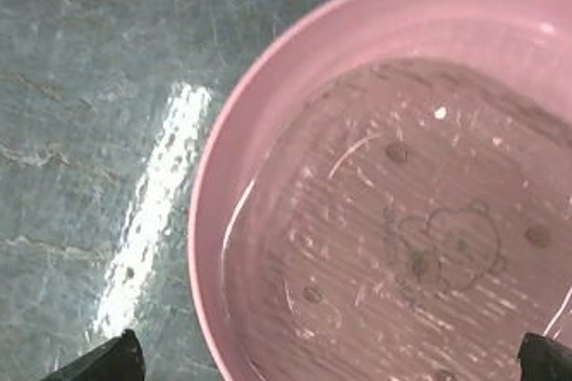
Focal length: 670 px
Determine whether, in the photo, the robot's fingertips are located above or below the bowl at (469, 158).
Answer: below
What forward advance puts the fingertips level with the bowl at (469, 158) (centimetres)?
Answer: 11.6 centimetres
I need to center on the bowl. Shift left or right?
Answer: right
